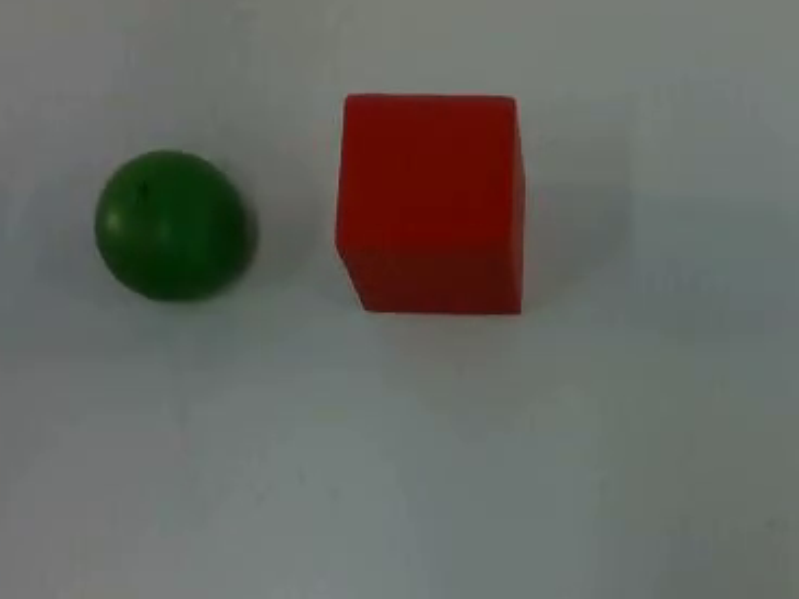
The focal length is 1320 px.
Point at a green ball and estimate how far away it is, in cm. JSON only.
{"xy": [172, 226], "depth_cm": 37.7}
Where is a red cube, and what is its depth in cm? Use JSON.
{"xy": [428, 205], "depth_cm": 35.7}
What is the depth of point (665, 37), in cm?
43.2
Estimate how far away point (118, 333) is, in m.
0.407
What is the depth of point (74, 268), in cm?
41.4
